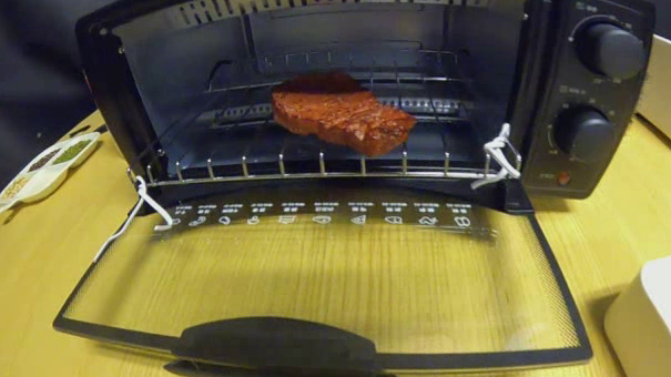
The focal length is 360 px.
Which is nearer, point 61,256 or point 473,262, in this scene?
point 473,262

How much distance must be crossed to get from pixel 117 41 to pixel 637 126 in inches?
22.97

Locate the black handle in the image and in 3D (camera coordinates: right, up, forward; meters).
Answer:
(280, 346), at (-0.023, -0.069, 0.127)

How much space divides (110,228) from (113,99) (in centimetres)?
13.4

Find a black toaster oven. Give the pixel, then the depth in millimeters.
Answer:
[589,90], 164 millimeters

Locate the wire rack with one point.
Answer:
(311, 166)

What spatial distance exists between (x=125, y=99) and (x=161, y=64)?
0.156 ft

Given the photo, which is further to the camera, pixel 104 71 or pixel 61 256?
pixel 61 256

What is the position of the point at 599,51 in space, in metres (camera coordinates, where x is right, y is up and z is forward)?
(0.128, 0.092, 0.138)

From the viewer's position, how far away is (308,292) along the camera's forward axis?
193 millimetres

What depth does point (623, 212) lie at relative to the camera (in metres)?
0.232

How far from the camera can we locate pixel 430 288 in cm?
18.1

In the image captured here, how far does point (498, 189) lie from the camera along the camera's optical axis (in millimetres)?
213

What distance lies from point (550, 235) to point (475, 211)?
0.062 m

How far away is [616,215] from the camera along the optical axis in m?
0.230

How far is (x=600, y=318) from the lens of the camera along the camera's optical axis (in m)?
0.155

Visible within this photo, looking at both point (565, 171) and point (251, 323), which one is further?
point (565, 171)

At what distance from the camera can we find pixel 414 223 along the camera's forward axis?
22.1 centimetres

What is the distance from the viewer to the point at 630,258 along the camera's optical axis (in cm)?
19.2

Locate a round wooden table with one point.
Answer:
(0, 373)

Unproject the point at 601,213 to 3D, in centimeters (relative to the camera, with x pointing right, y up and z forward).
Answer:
(20.9, -1.0, 23.3)
